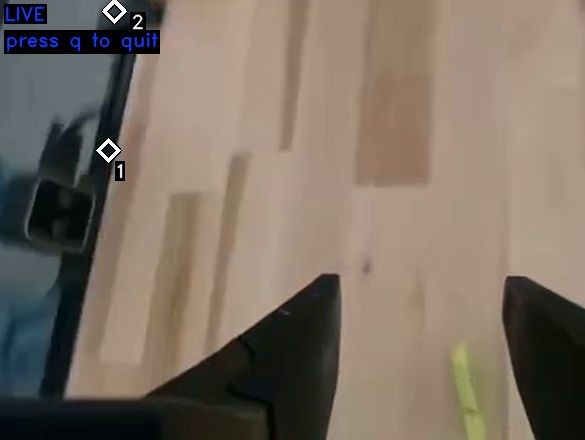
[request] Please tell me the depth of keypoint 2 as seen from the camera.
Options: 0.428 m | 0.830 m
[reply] 0.428 m
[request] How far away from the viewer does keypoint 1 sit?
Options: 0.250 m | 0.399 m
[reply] 0.399 m
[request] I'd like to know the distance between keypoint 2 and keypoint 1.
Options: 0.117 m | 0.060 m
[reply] 0.117 m
